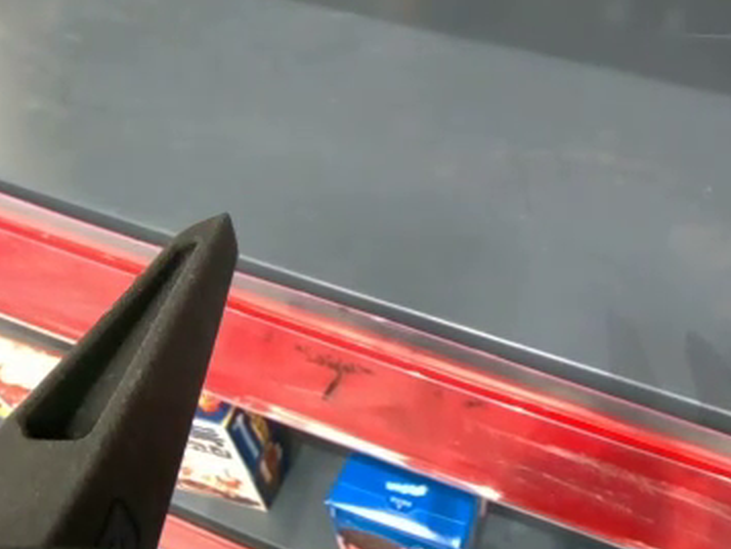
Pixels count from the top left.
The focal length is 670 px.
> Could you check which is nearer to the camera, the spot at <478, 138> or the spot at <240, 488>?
spot at <478, 138>
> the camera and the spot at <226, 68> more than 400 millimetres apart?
no
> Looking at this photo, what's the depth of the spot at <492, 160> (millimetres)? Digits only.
218
